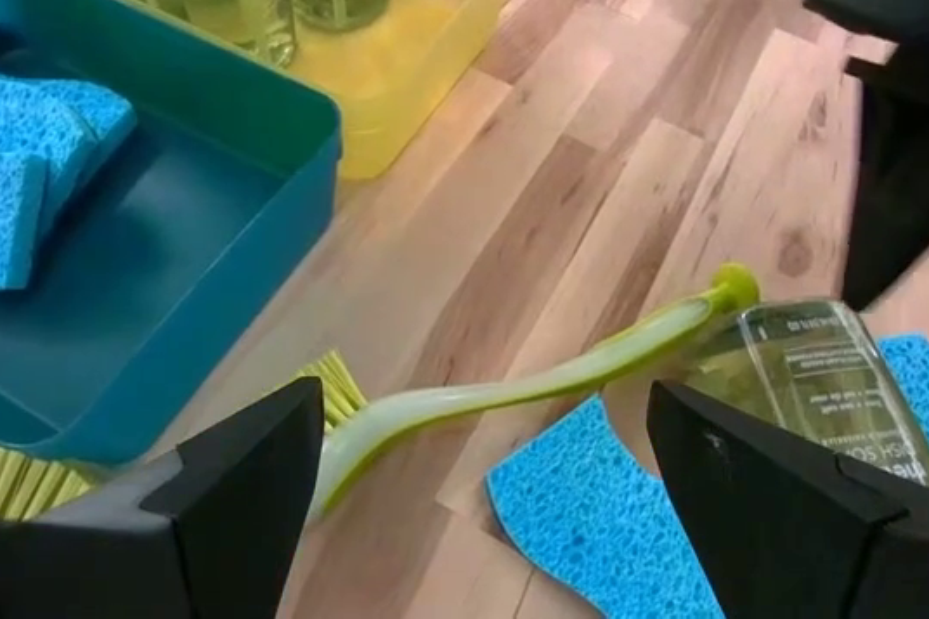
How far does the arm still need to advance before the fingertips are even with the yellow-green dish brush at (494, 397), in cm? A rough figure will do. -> The yellow-green dish brush at (494, 397) is 12 centimetres ahead.
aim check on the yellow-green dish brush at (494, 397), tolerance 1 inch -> no
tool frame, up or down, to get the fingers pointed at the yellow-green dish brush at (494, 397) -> In gripper coordinates, the vertical direction toward the yellow-green dish brush at (494, 397) is down.
